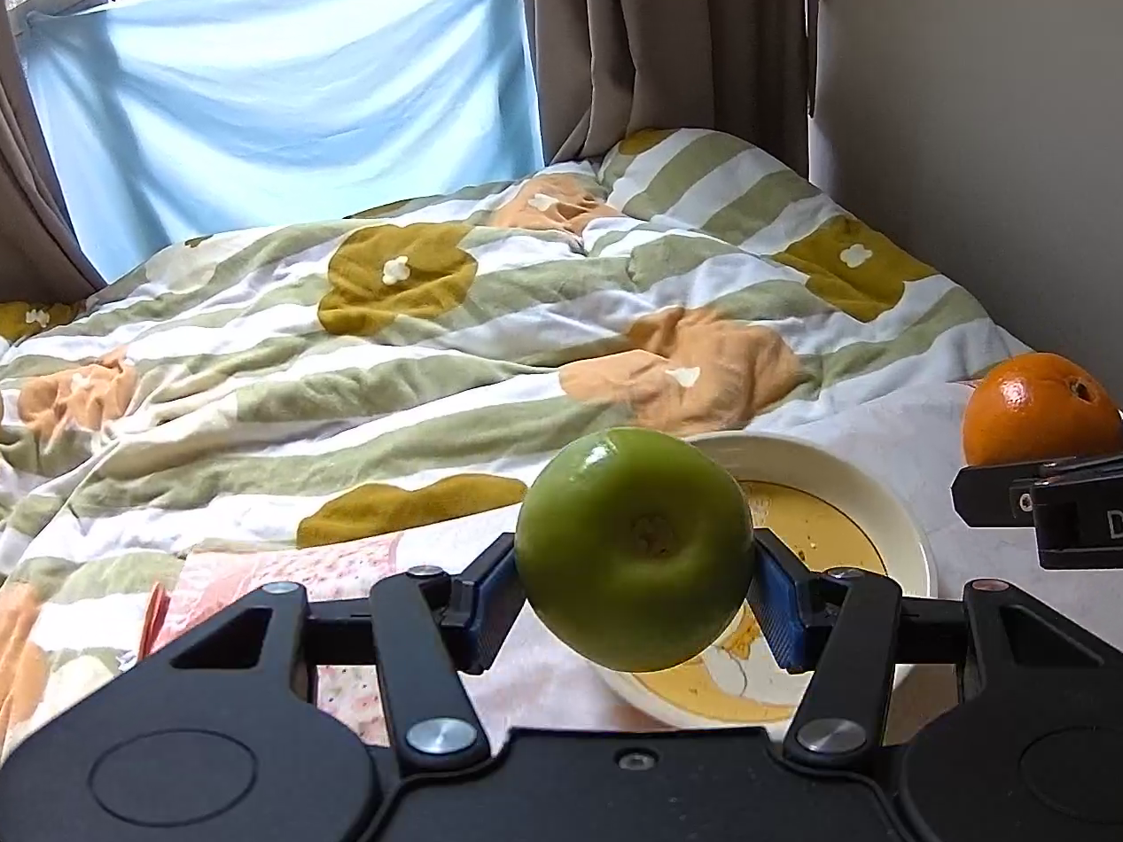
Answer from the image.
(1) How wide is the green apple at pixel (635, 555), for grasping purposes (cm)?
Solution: Around 4.6 cm across.
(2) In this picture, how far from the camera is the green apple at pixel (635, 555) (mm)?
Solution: Approximately 118 mm.
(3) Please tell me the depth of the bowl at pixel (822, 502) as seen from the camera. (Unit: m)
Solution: I'd estimate 0.388 m.
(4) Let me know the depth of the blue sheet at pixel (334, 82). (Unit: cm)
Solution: 121.0 cm or so.
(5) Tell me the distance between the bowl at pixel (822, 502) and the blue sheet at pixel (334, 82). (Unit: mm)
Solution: roughly 1348 mm
